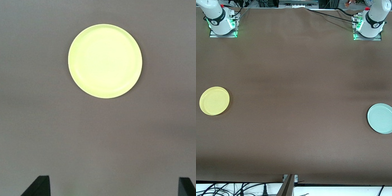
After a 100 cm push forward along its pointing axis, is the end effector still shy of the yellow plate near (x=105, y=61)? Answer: no
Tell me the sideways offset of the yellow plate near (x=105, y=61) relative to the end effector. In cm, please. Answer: left 5.0 cm
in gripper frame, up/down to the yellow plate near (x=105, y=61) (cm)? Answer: up 12.1 cm
